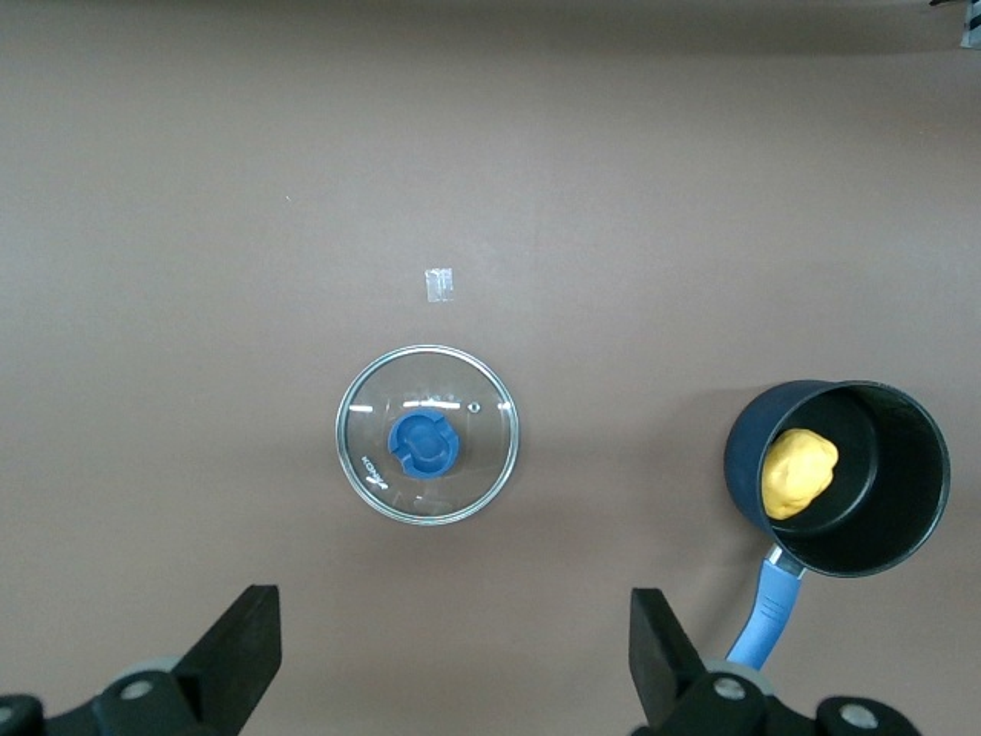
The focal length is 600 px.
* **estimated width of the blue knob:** 5.3 centimeters.
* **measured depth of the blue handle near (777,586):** 50.4 centimeters.
